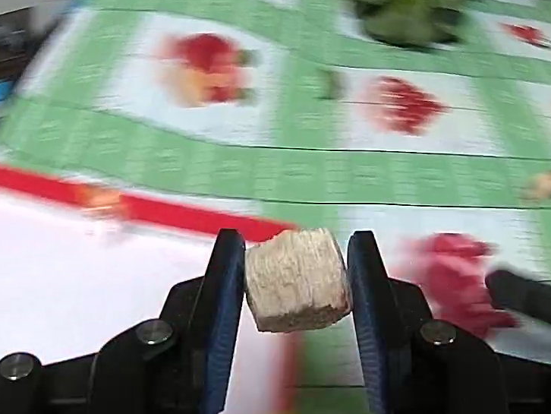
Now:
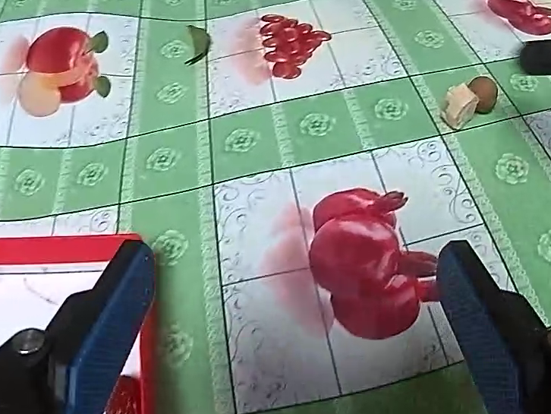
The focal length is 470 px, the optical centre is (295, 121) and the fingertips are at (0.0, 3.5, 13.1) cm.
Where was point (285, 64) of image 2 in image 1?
[406, 123]
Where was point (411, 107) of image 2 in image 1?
[504, 181]
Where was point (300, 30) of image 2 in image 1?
[421, 98]
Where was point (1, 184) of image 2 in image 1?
[139, 154]
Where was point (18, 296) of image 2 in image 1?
[153, 255]
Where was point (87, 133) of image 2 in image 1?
[228, 133]
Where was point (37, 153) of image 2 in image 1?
[178, 136]
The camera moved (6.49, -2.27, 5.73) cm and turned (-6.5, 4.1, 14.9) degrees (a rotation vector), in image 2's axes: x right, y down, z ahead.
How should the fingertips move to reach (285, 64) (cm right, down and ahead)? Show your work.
Match in image 1: (406, 123)
Lens distortion: small
Without the rotation = (406, 123) rotated by (6.5, -4.1, -14.9) degrees = (362, 46)
Disparity in x = 362 - 285 = 77 px
Pixels from centre = 362 - 295 = 67 px
Depth = (focal length · move right - pixels from centre · move ahead) / disparity = (470 · 6.49 - 67 · 5.73) / 77 = (3050.3 - 383.91) / 77 = 2666.39 / 77 = 34.6 cm
Right of the camera = (x - centre x) · depth / focal length = (285 - 295) · 34.6 / 470 = -0.7 cm
Down from the camera = (y - centre y) · depth / focal length = (64 - 121) · 34.6 / 470 = -4.2 cm
Offset = (right, down, depth) - fingertips = (-0.7, -4.2, 34.6) - (0.0, 3.5, 13.1) = (-0.7, -7.7, 21.5) cm
Between the fingers? no
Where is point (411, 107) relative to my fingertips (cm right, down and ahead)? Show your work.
Match in image 1: (504, 181)
Lens distortion: too large to triangulate
Depth ≈ 29.3 cm
Right of the camera = (x - centre x) · depth / focal length = (411 - 295) · 29.3 / 470 = 7.2 cm
Down from the camera = (y - centre y) · depth / focal length = (107 - 121) · 29.3 / 470 = -0.9 cm
Offset = (right, down, depth) - fingertips = (7.2, -0.9, 29.3) - (0.0, 3.5, 13.1) = (7.2, -4.4, 16.2) cm
Between the fingers? no
